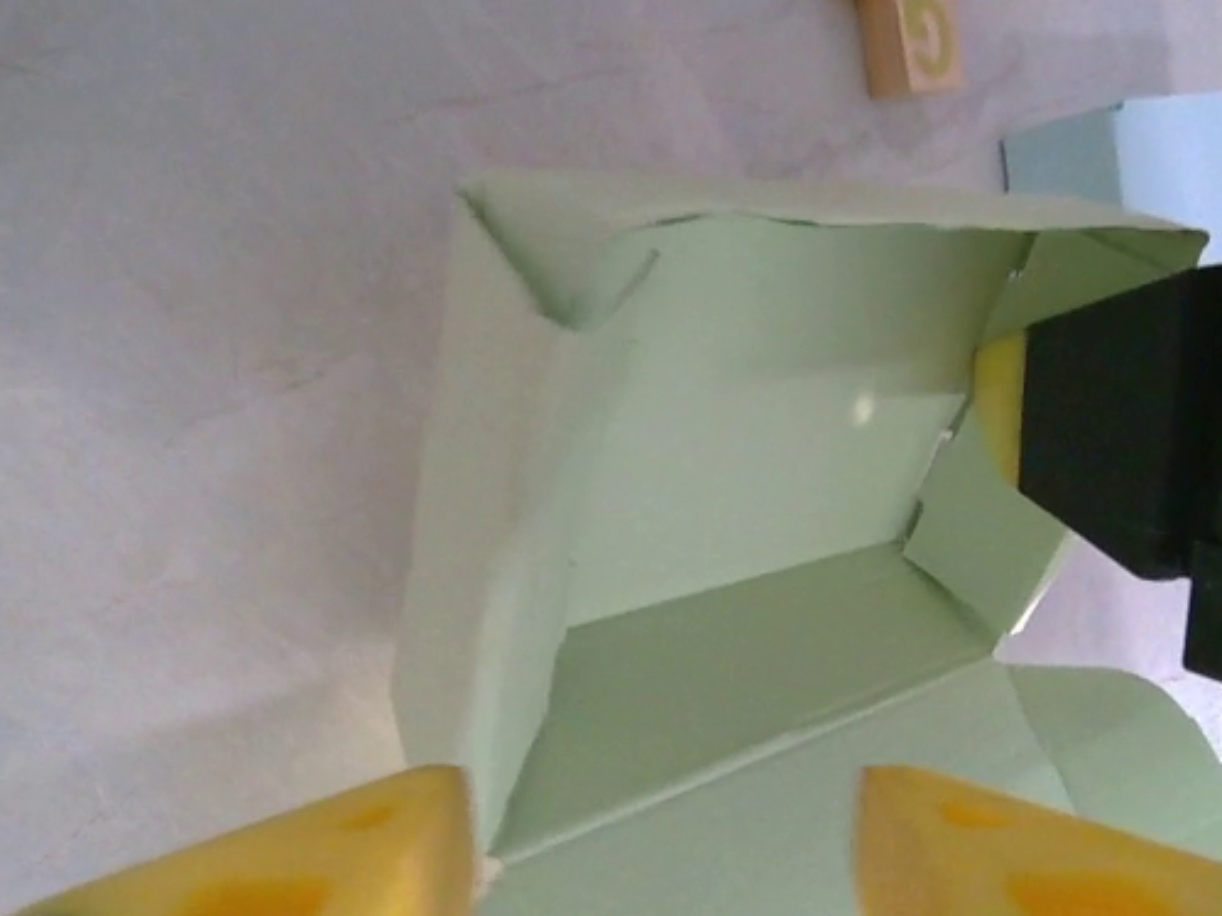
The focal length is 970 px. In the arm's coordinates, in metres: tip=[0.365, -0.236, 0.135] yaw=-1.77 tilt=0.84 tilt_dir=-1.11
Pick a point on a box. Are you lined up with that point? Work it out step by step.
Box: at (721, 478)
Going straight down, the gripper lands at: (256, 656)
Gap right in the picture: about 0.084 m
Gap up in the picture: about 0.032 m
Picture right, in the arm's axes = (cos(yaw), sin(yaw)) = (cos(-1.77), sin(-1.77)) = (-0.198, -0.980)
Picture up, in the arm's axes = (-sin(yaw), cos(yaw)) = (0.980, -0.198)
Move = gap right * picture right + gap up * picture up = 0.084 * (-0.198, -0.980) + 0.032 * (0.980, -0.198) = (0.015, -0.089) m
Target = tip + move = (0.365, -0.236) + (0.015, -0.089) = (0.380, -0.325) m
Length of the move = sqrt(0.015^2 + (-0.089)^2) = 0.090 m
Lined up (within 0.02 m)? 0.090 >= 0.02, so no
